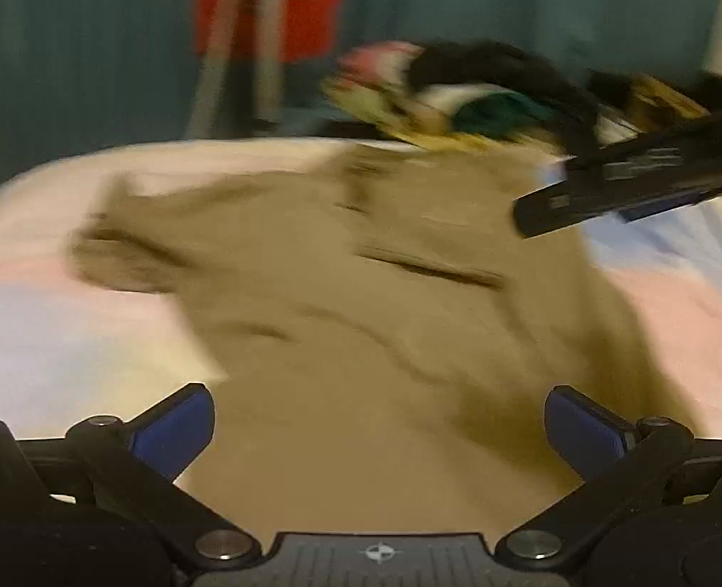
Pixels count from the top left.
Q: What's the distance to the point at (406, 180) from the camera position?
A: about 0.58 m
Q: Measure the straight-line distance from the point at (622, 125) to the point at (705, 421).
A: about 1.40 m
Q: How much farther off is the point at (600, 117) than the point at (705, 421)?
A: about 0.99 m
